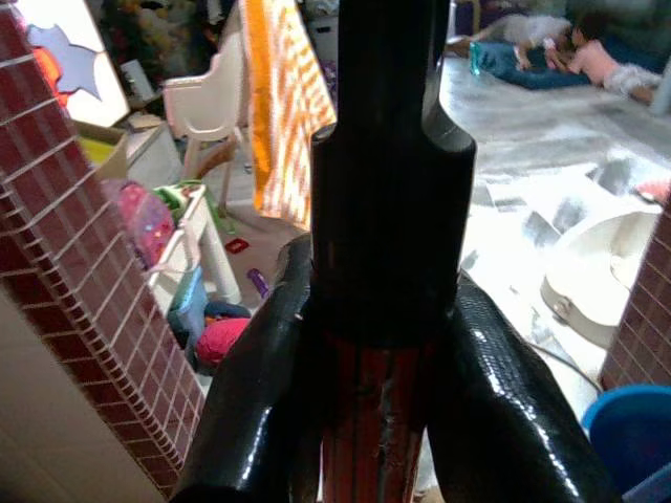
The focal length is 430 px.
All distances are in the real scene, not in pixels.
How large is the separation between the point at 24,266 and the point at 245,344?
0.537 metres

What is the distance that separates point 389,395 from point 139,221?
2.943 feet

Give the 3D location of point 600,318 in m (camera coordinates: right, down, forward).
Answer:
(0.638, 0.168, 1.028)

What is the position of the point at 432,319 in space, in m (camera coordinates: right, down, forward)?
(0.014, 0.010, 0.063)

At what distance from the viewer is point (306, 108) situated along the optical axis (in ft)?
3.984

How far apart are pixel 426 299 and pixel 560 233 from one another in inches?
61.59

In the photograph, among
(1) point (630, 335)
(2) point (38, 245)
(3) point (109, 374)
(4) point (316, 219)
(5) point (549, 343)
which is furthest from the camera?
(5) point (549, 343)

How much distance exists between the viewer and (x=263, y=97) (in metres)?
1.102

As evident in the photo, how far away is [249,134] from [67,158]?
0.633 m

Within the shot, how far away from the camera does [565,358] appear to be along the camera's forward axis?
1032mm

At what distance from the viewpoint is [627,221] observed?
1139mm

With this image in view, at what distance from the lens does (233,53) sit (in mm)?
1056

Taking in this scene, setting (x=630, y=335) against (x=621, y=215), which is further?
(x=621, y=215)

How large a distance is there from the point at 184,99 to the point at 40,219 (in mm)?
749

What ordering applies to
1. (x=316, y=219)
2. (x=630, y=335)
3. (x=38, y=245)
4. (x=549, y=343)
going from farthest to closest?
(x=549, y=343) → (x=630, y=335) → (x=38, y=245) → (x=316, y=219)

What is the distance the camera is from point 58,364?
1.916ft

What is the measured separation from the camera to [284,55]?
3.667 ft

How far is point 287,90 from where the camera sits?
1143 millimetres

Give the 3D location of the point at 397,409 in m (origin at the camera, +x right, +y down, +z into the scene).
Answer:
(0.010, 0.027, 0.071)

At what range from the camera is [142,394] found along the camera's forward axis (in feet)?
2.134

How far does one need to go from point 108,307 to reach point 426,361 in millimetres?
630

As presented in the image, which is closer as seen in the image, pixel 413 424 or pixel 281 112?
pixel 413 424

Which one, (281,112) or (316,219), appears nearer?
(316,219)
